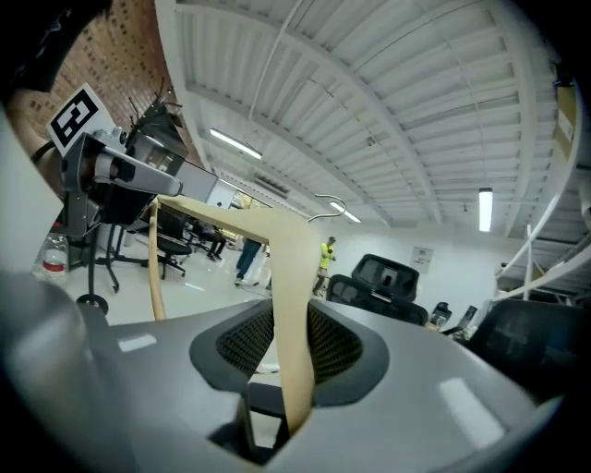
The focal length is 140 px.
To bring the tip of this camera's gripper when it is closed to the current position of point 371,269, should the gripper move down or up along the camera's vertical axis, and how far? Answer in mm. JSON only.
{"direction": "down", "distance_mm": 111}

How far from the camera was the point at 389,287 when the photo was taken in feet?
1.648

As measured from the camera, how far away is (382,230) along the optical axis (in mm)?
3432

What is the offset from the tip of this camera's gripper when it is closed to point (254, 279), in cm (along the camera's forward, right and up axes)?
(231.5, -70.0, -77.5)

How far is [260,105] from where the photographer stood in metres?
1.629

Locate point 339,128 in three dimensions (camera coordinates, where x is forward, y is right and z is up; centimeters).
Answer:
(161.1, 63.5, 145.1)

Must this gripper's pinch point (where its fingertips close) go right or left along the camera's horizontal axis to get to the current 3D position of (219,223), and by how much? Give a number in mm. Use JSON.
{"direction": "left", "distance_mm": 75}

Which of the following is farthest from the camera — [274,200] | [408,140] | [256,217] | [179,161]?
[274,200]

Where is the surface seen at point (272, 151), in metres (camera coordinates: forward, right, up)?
(2.740, -0.441, 1.789)

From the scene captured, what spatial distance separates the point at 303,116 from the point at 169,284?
9.208 feet

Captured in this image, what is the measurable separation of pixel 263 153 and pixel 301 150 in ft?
4.034

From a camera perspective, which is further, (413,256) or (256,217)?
(413,256)

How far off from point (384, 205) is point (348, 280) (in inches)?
122.26

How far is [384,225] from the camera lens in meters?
3.426

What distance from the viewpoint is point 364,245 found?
3.756m

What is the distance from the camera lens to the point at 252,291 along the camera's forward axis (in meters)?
2.228

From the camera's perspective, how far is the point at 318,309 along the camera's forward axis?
93mm

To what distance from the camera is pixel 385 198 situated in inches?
104.08

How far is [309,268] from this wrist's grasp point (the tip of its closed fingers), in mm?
33

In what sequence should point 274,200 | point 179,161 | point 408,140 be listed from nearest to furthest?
point 408,140
point 179,161
point 274,200

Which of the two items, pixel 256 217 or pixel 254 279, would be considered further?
pixel 254 279

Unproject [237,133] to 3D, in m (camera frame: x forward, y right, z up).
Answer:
(2.464, -1.172, 2.122)

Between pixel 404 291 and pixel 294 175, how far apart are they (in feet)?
11.547

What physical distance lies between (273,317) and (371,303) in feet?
2.001

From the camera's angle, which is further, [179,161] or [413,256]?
[413,256]

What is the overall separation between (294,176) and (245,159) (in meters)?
1.339

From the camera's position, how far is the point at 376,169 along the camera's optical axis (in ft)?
6.667
